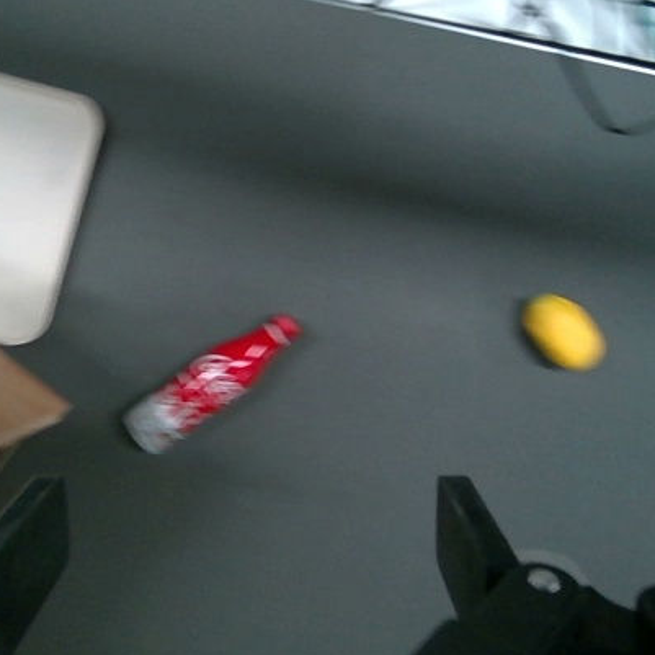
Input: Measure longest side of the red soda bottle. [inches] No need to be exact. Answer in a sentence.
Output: At full length, the red soda bottle measures close to 8 inches.
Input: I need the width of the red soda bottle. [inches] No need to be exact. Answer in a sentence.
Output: A grasp on the red soda bottle requires a jaw opening of about 2 inches.
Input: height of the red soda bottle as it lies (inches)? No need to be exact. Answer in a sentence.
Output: The red soda bottle rises 2 inches from the tabletop.
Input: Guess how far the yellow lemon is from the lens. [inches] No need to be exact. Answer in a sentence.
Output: Relative to the camera, the yellow lemon sits at a depth of 25 inches.
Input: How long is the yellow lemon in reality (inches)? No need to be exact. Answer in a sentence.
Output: Judging from the image, the yellow lemon is about 4 inches long.
